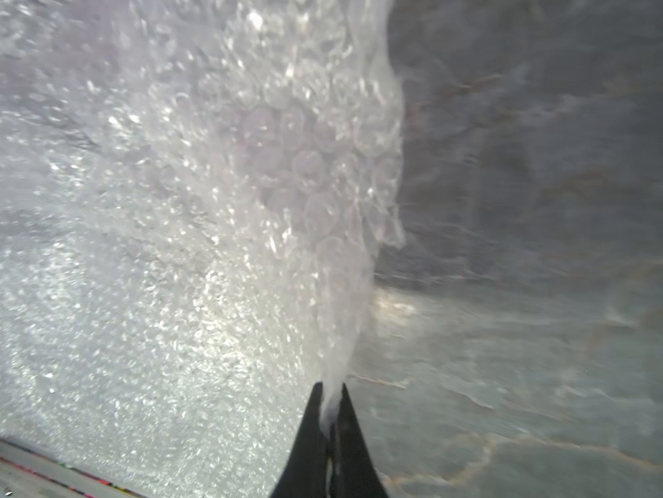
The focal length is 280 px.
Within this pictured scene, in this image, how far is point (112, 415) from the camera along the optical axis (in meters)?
0.206

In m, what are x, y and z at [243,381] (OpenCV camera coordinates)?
(-0.053, 0.073, 0.166)

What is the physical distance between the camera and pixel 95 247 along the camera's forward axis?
15.7 cm

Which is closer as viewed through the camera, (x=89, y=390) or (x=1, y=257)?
(x=1, y=257)

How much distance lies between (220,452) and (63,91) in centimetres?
21.4

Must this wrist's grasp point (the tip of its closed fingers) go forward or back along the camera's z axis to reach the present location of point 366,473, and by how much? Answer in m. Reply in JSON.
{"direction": "back", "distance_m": 0.035}

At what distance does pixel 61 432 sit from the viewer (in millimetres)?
233

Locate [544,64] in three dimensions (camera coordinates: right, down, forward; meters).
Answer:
(0.074, -0.060, 0.097)

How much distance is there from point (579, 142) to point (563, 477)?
0.484 feet

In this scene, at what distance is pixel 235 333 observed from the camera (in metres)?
0.156

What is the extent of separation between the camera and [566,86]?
0.098m

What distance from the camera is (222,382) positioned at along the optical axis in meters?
0.169

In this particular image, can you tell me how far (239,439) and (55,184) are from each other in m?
0.177

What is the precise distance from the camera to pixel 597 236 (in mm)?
109

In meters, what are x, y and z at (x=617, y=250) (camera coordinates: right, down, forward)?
(0.109, 0.001, 0.109)

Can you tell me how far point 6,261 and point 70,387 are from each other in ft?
0.314

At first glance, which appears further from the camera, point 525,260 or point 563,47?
point 525,260

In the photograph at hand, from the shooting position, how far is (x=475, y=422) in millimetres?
144

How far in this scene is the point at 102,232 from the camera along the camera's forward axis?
0.500 feet

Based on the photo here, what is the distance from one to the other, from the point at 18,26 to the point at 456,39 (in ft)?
0.654

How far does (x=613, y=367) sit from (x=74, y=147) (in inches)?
10.59

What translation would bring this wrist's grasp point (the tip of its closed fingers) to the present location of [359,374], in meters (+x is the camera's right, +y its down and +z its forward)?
(0.016, 0.014, 0.055)

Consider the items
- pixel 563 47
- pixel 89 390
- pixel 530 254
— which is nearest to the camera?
pixel 563 47

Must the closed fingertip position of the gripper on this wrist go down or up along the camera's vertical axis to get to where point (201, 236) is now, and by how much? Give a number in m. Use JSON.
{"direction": "up", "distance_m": 0.054}

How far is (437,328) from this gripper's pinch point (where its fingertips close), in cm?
6.5

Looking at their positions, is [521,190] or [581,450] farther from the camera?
[581,450]

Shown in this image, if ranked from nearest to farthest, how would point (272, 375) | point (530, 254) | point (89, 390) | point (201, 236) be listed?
1. point (530, 254)
2. point (201, 236)
3. point (272, 375)
4. point (89, 390)
